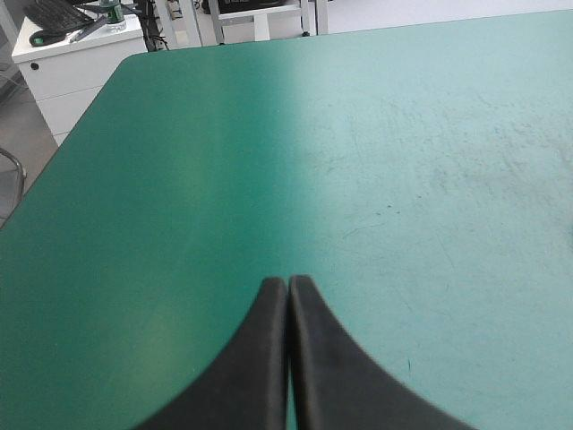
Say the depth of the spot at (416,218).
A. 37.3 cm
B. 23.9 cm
A.
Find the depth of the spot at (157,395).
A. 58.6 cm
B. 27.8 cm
B.
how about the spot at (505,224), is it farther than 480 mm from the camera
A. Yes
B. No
B.
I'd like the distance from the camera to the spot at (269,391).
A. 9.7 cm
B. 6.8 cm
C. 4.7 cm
B.
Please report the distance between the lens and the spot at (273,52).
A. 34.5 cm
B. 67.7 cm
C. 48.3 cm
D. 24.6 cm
B.
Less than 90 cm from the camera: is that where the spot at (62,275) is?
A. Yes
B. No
A.
